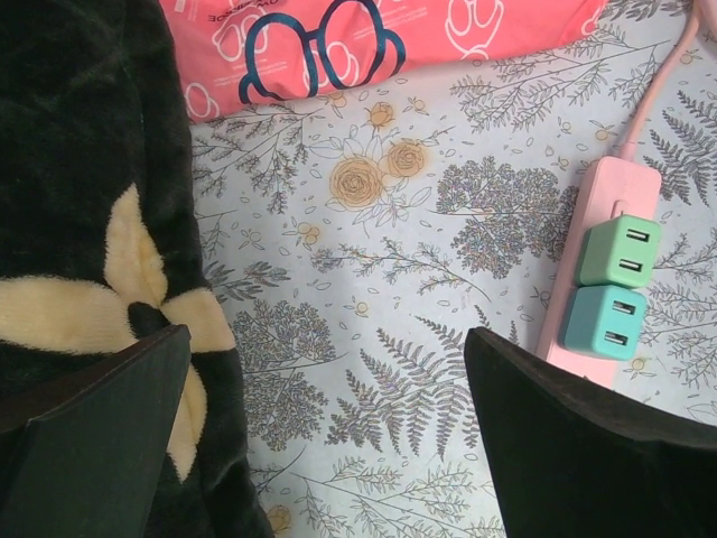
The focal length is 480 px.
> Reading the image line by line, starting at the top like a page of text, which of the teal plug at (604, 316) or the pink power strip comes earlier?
the pink power strip
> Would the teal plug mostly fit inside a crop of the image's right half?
yes
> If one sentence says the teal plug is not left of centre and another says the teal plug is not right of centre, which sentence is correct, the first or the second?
the first
